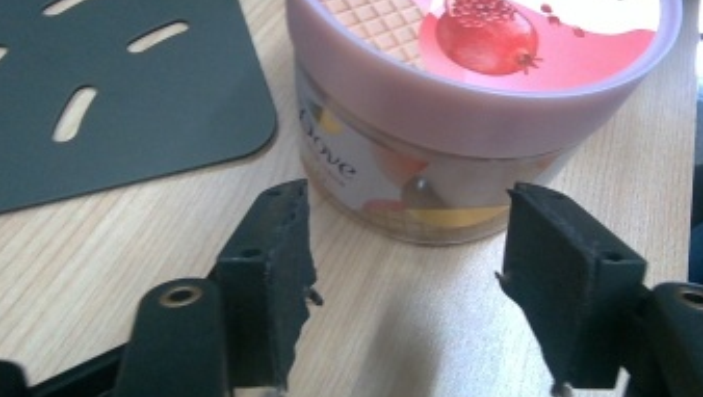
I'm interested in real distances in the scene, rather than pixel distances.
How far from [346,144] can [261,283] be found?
2.01 inches

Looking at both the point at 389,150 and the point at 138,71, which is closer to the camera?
the point at 389,150

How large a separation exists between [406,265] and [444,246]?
1.4 centimetres

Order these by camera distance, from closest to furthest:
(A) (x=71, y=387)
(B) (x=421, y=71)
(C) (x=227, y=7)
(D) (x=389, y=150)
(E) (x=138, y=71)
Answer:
1. (A) (x=71, y=387)
2. (B) (x=421, y=71)
3. (D) (x=389, y=150)
4. (E) (x=138, y=71)
5. (C) (x=227, y=7)

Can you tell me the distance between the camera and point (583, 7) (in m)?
0.10

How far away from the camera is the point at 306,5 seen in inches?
3.62

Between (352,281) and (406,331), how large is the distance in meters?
0.02

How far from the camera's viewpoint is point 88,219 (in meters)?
0.14

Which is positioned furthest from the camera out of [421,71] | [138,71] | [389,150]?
[138,71]

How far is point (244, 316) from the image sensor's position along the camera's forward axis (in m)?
0.07

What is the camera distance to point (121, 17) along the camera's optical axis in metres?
0.19

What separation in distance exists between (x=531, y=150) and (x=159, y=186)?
0.378ft

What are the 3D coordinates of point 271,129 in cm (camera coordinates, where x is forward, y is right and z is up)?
(16.3, -2.8, 2.4)

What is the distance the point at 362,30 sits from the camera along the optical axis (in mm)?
91

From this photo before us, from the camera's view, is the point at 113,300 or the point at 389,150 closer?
the point at 389,150

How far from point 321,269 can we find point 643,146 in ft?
0.45

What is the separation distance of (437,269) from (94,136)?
0.12m

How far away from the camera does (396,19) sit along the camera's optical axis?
93 millimetres

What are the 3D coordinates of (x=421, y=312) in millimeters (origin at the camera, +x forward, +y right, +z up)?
(135, 21, -34)

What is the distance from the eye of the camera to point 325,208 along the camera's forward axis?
5.92 inches

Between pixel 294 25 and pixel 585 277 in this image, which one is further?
pixel 294 25

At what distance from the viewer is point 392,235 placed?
0.14 meters

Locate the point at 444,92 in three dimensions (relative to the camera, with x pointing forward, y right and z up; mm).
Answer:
(86, 18, 20)
